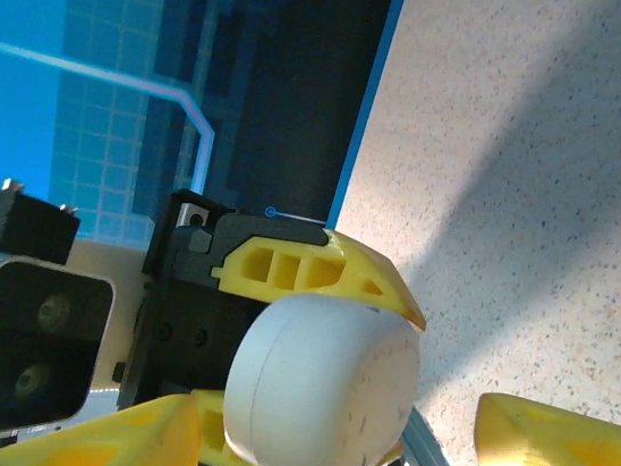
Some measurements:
Kindly provide the distance between the spot at pixel 183,71 and the spot at pixel 414,144. (in mm) Tell me briefly.
About 350 mm.
How far is the spot at pixel 299,263 from where the picture was taken? (in mm) Tell me briefly.
It's 142 mm away.
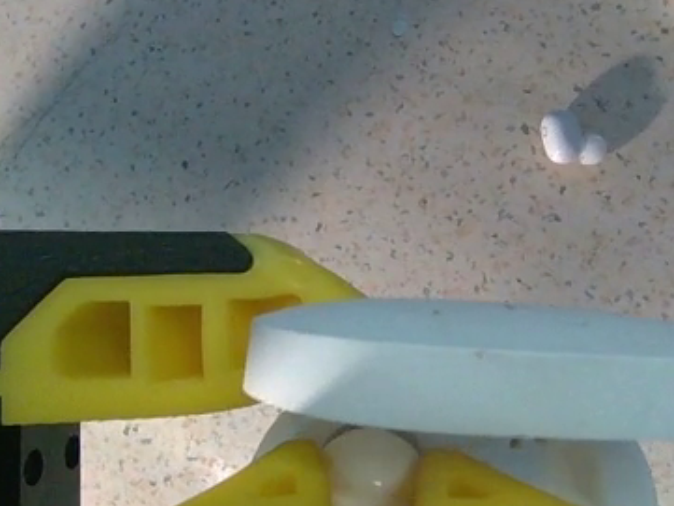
Kindly provide the distance between the spot at pixel 64,36 and the spot at pixel 329,262. (in mm) Tell me briefly.
About 184 mm.
How far is the spot at pixel 264,118 from where the picture was taken? (in mm) Tell me briefly.
It's 333 mm away.
